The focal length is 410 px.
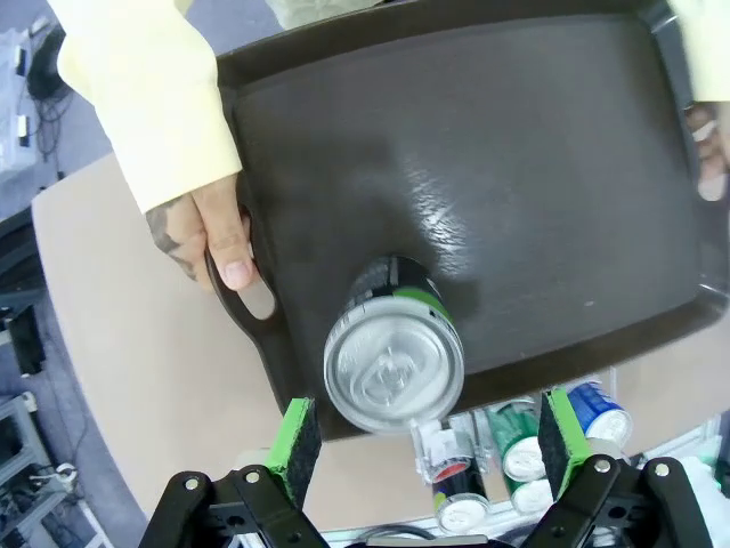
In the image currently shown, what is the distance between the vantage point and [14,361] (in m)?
1.599

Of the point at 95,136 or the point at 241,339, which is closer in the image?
the point at 241,339

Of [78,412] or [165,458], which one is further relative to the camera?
[78,412]

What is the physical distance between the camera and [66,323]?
505mm

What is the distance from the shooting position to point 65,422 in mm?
1627

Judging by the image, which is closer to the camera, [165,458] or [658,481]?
[658,481]

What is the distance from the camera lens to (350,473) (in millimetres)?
509

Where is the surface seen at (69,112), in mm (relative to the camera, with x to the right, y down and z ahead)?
(-1274, -720, 1356)

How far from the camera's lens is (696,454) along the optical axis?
0.608 m

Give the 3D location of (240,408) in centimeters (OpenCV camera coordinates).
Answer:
(-16.1, 16.6, 50.2)

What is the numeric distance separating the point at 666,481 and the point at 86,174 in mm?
630

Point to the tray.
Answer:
(491, 184)

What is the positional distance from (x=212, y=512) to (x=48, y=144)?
2.003 m

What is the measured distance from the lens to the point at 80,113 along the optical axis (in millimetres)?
1351

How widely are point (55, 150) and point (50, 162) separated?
61 millimetres

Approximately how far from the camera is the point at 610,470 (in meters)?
0.081

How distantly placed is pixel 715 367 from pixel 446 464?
1.450 feet

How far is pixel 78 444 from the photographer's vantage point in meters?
1.645
